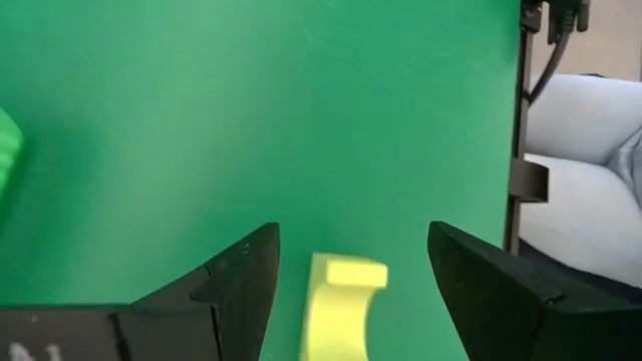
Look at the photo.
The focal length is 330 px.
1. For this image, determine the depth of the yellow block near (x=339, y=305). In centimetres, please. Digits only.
15.2
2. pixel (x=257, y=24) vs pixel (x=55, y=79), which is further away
pixel (x=257, y=24)
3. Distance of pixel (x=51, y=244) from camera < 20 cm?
yep
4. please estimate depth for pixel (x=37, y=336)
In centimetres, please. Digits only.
3.6
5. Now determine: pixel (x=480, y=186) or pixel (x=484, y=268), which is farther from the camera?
pixel (x=480, y=186)
